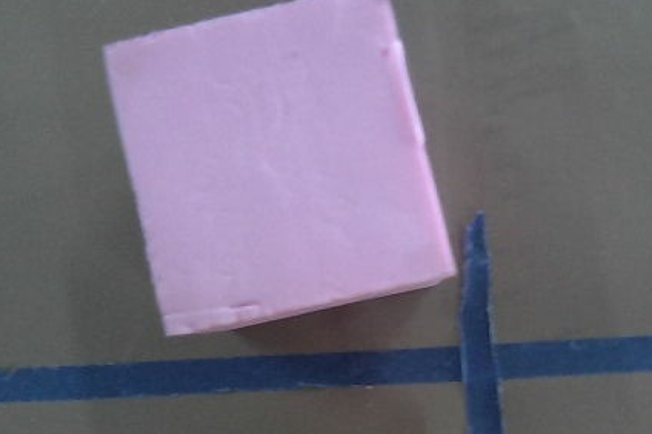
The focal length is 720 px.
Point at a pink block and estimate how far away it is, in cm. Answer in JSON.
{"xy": [271, 131], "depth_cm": 15.1}
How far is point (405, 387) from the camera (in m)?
0.200
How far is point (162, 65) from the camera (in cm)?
15.3
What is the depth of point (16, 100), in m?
0.210
